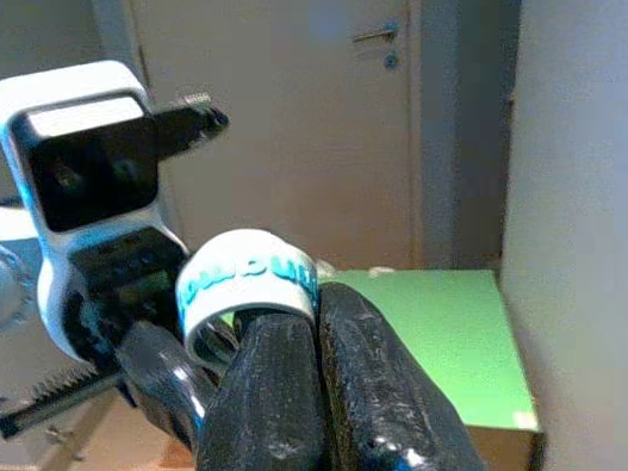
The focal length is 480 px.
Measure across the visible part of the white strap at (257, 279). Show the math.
Actual span: about 3.0 cm
Edge pixels: (177, 306), (313, 262)
Span in pixels = sqrt((313 - 177)^2 + (306 - 262)^2) = 143 px
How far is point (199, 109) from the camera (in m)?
0.18
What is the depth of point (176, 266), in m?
0.17
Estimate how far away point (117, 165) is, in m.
0.16
